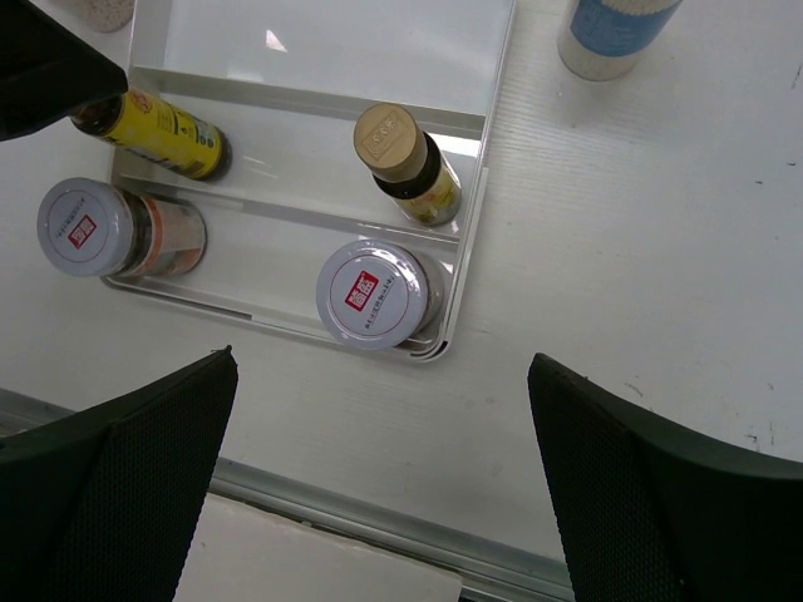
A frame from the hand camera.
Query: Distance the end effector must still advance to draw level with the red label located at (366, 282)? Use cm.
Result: 9.7 cm
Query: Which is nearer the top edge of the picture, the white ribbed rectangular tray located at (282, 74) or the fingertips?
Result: The white ribbed rectangular tray located at (282, 74)
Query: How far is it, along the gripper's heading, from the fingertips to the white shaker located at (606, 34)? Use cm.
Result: 20.9 cm
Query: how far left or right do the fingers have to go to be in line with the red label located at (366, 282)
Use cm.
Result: Left by 1.3 cm
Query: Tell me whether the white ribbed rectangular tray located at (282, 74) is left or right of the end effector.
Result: Left
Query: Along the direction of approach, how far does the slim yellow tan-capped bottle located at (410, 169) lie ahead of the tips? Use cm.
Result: 10.4 cm
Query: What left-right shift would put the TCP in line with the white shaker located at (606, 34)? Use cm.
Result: Right by 11.9 cm
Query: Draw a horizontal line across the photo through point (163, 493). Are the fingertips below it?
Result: No
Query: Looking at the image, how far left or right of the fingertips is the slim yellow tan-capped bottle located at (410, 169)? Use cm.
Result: Right by 1.0 cm
